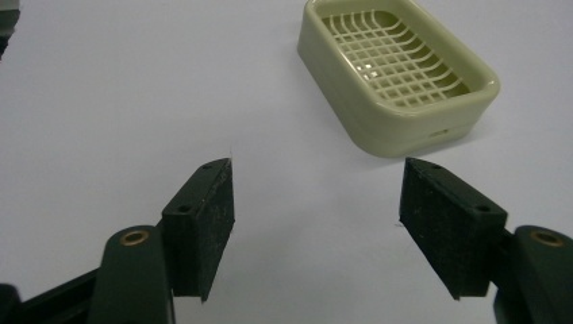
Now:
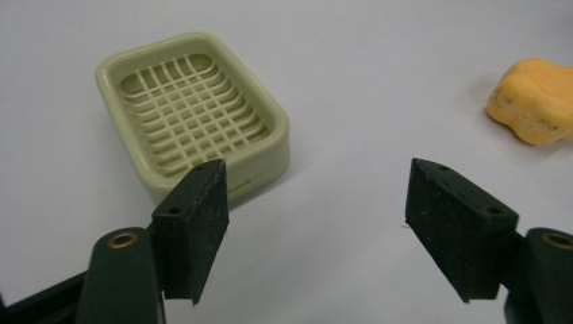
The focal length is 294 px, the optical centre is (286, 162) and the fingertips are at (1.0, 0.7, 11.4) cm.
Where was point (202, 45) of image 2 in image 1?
[389, 2]
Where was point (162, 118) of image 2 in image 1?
[359, 60]
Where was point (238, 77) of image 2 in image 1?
[434, 36]
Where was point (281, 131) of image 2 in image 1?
[489, 91]
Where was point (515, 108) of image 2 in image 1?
out of view
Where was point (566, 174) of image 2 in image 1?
out of view
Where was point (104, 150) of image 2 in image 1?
[297, 81]
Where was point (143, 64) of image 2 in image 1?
[337, 10]
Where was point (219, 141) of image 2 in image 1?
[416, 89]
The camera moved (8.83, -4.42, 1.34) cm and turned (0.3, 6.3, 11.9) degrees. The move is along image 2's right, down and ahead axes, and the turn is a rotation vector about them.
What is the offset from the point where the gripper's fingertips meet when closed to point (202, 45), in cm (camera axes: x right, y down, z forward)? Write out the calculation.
In image 1: (389, 2)
Lens distortion: small
Corrected for the turn = (389, 2) rotated by (-0.3, -6.3, -11.9) degrees = (320, -6)
Disparity in x = 320 − 202 = 118 px
Pixels from centre = 320 − 286 = 34 px
Depth = (focal length × move right − pixels from centre × move ahead) ÷ disparity = (294 × 8.83 − 34 × 1.34) ÷ 118 = (2596.02 − 45.56) ÷ 118 = 2550.46 ÷ 118 = 21.6 cm
Right of the camera ≈ -6.3 cm
Down from the camera ≈ -8.7 cm
From the fingertips = (right, down, depth) − fingertips = (-6.3, -8.7, 21.6) − (1.0, 0.7, 11.4) = (-7.3, -9.4, 10.2) cm
Between the fingers? no
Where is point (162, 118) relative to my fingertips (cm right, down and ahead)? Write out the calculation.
In image 1: (359, 60)
Lens distortion: small
Corrected for the turn = (359, 60) rotated by (-0.3, -6.3, -11.9) degrees = (304, 54)
Disparity in x = 304 − 162 = 142 px
Pixels from centre = 304 − 286 = 18 px
Depth = (focal length × move right − pixels from centre × move ahead) ÷ disparity = (294 × 8.83 − 18 × 1.34) ÷ 142 = (2596.02 − 24.12) ÷ 142 = 2571.9 ÷ 142 = 18.1 cm
Right of the camera = (x − centre x) × depth ÷ focal length = (162 − 286) × 18.1 ÷ 294 = -7.6 cm
Down from the camera = (y − centre y) × depth ÷ focal length = (118 − 162) × 18.1 ÷ 294 = -2.7 cm
From the fingertips = (right, down, depth) − fingertips = (-7.6, -2.7, 18.1) − (1.0, 0.7, 11.4) = (-8.6, -3.4, 6.7) cm
Between the fingers? no
